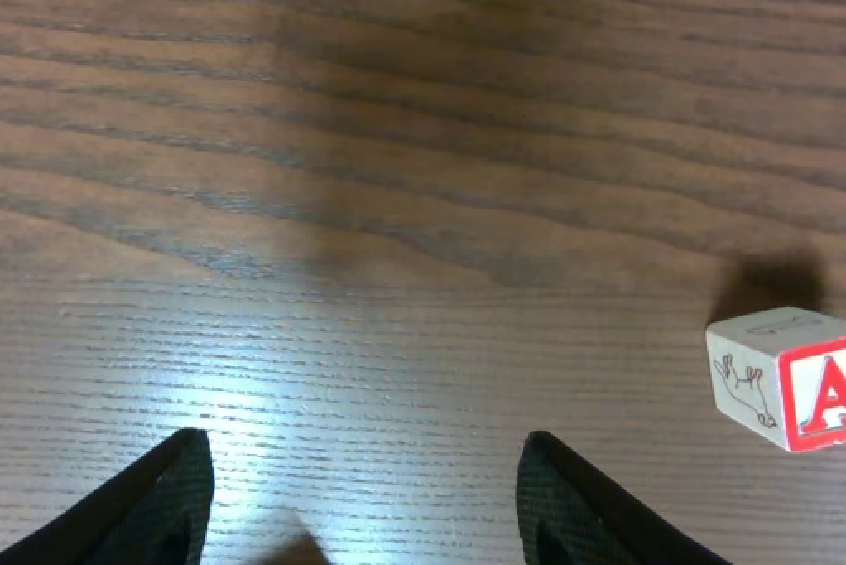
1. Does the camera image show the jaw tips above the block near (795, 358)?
no
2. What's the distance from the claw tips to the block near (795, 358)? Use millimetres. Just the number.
127
